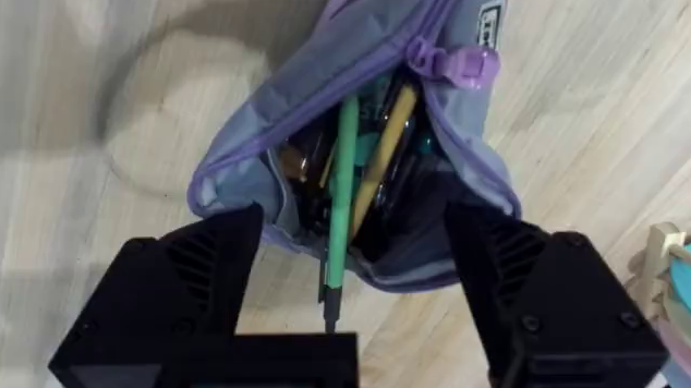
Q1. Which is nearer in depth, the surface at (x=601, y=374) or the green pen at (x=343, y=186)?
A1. the surface at (x=601, y=374)

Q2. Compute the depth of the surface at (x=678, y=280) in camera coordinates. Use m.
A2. 0.283 m

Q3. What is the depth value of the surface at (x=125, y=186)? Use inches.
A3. 10.6 in

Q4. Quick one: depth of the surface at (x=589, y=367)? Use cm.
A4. 9.8 cm

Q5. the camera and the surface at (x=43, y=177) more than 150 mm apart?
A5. yes

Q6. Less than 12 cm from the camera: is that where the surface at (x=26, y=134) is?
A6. no

